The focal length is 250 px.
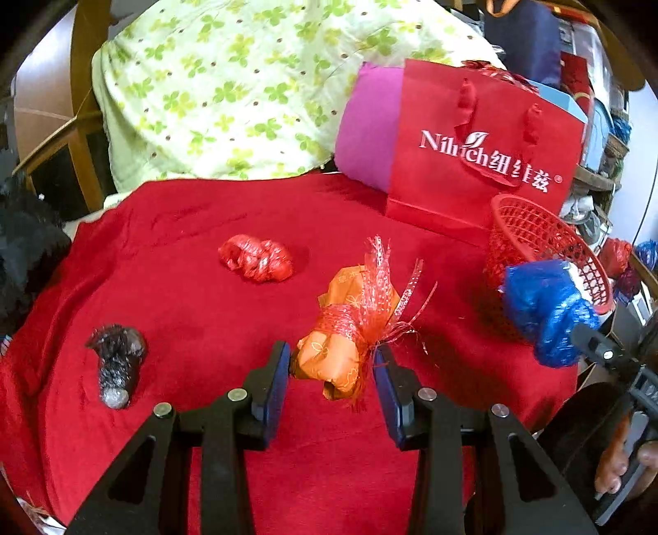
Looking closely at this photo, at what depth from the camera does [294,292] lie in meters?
0.356

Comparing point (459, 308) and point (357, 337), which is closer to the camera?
point (357, 337)

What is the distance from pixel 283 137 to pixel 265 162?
5.07 inches

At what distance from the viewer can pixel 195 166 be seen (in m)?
0.693

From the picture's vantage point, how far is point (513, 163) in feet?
1.039

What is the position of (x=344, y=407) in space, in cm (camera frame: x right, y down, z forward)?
(1.5, 12.6, 23.4)

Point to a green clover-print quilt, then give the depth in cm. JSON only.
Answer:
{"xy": [229, 94], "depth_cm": 69.1}

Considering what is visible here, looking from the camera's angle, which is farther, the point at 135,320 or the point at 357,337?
the point at 135,320

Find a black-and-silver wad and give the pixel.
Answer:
[117,361]

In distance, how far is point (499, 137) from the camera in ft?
0.995

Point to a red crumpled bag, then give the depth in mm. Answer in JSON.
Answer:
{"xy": [257, 257], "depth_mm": 352}

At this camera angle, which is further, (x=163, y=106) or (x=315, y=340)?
(x=163, y=106)

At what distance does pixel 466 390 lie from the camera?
239 mm

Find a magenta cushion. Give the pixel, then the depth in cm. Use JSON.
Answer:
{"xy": [366, 135], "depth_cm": 54.8}

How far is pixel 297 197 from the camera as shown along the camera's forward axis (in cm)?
59.1

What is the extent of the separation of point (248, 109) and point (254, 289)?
780 mm

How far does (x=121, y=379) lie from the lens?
21.4 centimetres

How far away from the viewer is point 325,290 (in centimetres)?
35.6

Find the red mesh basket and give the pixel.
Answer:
(534, 234)

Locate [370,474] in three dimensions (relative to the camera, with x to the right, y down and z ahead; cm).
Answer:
(3.9, 17.8, 18.3)

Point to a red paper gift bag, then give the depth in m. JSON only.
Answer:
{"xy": [485, 152], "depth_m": 0.336}

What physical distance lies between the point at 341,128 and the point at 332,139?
0.215 metres

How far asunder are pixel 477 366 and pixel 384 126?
522 millimetres
